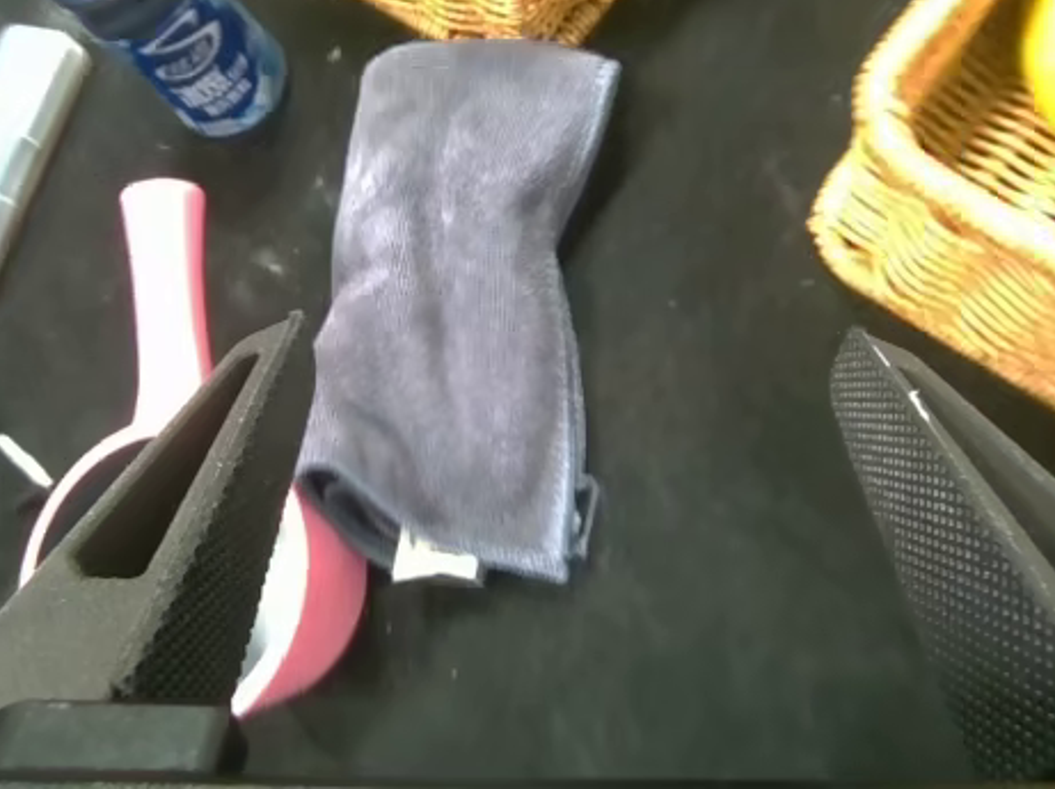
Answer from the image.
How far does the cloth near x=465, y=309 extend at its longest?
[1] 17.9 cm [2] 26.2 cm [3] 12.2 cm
[1] 17.9 cm
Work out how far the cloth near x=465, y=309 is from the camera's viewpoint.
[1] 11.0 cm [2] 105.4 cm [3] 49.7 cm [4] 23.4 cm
[4] 23.4 cm
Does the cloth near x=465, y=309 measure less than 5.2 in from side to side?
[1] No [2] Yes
[2] Yes
